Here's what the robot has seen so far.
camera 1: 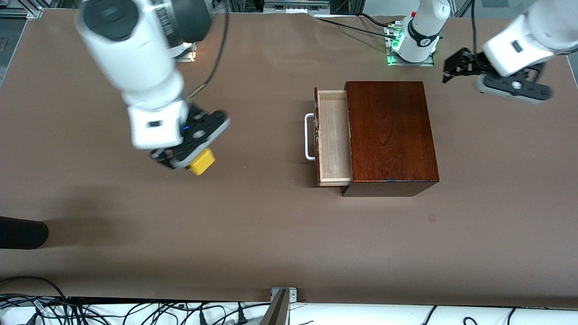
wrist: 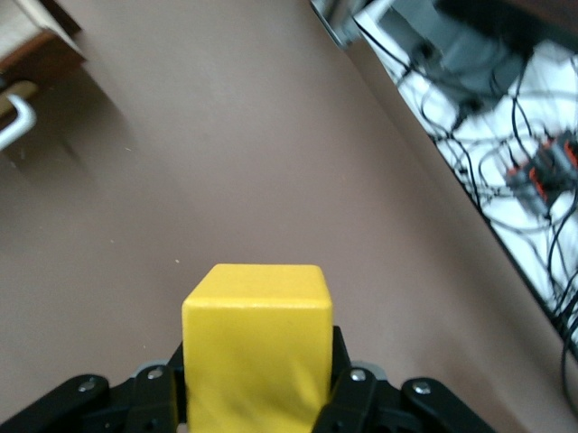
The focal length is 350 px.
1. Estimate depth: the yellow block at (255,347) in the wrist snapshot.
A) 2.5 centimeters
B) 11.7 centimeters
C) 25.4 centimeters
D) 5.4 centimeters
B) 11.7 centimeters
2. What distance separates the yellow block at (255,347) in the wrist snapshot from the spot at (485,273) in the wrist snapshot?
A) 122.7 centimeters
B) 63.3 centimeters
B) 63.3 centimeters
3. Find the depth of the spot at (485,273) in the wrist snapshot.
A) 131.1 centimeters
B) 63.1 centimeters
B) 63.1 centimeters
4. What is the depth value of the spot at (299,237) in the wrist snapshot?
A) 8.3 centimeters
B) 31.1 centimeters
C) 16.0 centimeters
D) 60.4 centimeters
D) 60.4 centimeters
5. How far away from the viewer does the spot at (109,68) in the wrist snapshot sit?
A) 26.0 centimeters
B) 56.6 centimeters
B) 56.6 centimeters
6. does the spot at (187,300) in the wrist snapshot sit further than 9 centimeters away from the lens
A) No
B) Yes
B) Yes
